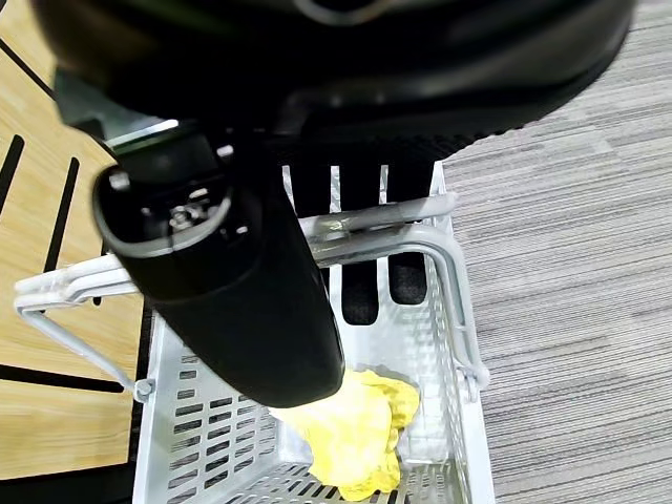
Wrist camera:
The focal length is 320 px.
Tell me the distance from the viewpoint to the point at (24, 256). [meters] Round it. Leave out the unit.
0.42
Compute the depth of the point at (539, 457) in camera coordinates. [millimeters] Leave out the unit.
496
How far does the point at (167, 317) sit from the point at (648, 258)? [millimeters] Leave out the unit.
840
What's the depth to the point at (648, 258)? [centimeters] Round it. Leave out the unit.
61
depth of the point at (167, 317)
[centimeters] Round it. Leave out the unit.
7
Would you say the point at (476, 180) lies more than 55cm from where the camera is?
yes
